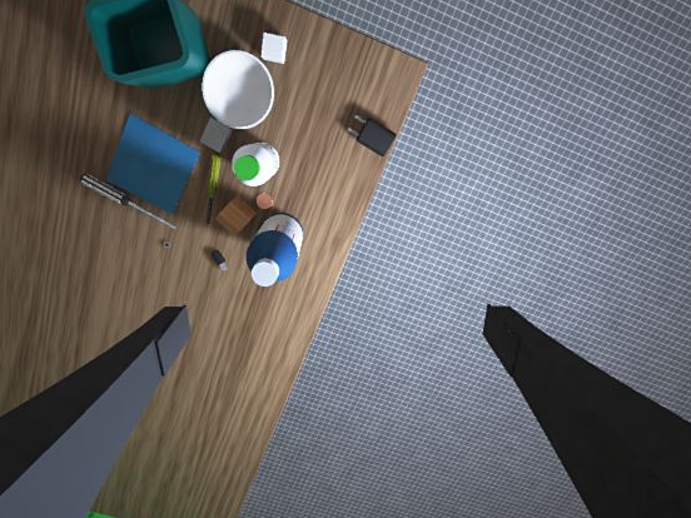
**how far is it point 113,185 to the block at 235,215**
Approximately 8.0 inches

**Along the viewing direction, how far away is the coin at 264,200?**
Approximately 23.5 inches

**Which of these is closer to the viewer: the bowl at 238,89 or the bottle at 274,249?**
The bottle

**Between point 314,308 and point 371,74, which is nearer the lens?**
Point 371,74

